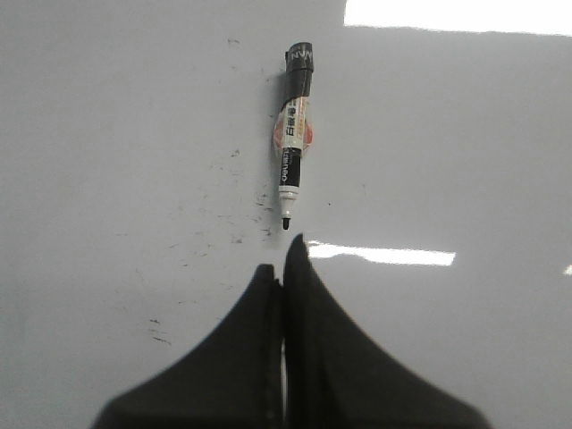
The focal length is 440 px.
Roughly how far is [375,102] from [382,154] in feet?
0.139

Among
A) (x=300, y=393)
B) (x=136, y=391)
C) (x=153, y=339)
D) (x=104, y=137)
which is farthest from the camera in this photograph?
(x=104, y=137)

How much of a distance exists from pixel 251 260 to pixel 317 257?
4.9 centimetres

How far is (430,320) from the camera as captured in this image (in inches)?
12.59

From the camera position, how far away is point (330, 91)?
0.349 m

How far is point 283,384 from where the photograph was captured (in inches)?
3.43

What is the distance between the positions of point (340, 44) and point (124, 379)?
0.981 ft

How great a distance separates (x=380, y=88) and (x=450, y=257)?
141mm

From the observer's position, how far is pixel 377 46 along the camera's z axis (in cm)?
35.5

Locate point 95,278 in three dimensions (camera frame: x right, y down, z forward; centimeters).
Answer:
(-13.9, 6.1, 32.0)

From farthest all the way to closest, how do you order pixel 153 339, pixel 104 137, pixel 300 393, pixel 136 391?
pixel 104 137
pixel 153 339
pixel 300 393
pixel 136 391

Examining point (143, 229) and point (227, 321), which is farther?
point (143, 229)

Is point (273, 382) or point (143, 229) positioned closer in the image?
point (273, 382)

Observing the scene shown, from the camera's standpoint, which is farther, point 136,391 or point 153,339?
point 153,339

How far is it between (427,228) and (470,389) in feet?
0.380

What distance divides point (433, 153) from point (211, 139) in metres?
0.172

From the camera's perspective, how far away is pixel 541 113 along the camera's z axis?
34.7 cm

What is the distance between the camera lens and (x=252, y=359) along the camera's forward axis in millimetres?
73

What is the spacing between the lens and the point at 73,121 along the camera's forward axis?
1.112 ft

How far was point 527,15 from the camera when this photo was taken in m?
0.361

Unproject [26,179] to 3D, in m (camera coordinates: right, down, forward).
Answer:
(-0.195, -0.012, 0.331)

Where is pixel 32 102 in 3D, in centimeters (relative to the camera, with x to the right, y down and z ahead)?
(-19.6, -7.1, 34.1)

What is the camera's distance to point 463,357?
31.5cm
